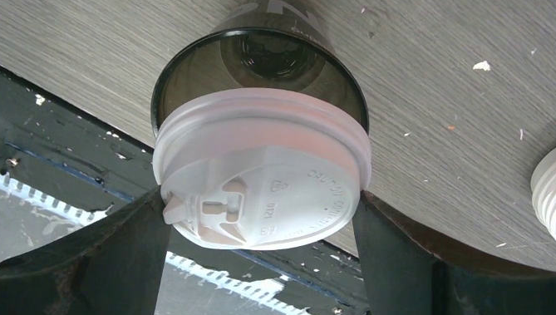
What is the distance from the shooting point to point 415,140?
0.258m

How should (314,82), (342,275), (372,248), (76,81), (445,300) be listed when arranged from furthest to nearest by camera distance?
(342,275) → (76,81) → (314,82) → (372,248) → (445,300)

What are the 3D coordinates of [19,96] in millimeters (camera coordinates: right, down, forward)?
(-188, -44, 255)

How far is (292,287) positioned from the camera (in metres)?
0.387

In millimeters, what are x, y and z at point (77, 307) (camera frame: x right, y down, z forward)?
(-41, 30, 72)

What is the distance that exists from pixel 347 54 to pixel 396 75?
1.35 inches

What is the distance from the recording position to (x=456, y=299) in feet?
0.221

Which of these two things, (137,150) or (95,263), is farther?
(137,150)

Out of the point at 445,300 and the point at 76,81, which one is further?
the point at 76,81

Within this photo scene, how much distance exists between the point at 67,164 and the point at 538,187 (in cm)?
36.3

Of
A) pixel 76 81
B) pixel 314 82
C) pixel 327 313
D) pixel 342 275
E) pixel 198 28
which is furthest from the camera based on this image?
pixel 327 313

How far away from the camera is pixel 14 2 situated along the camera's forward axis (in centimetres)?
21.2

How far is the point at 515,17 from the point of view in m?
0.200

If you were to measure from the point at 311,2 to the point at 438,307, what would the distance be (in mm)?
174

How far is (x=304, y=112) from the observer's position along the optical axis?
11.3 cm

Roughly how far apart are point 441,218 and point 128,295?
276 mm

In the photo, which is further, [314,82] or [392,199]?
[392,199]

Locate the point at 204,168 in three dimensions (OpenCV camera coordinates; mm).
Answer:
(-24, 3, 115)

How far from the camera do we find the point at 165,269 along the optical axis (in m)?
0.383

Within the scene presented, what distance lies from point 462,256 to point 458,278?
0.036 feet

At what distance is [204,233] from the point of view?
5.41 inches

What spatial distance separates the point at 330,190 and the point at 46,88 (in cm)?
23.0

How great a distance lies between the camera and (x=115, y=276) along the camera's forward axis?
0.293 feet
